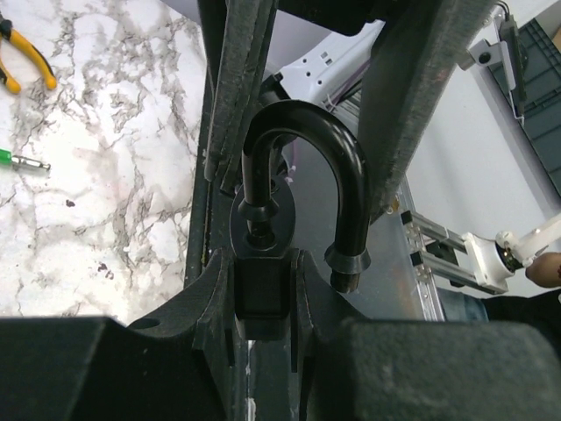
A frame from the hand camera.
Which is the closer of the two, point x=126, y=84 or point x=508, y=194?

point x=126, y=84

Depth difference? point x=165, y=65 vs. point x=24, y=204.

0.216 m

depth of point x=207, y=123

0.565 m

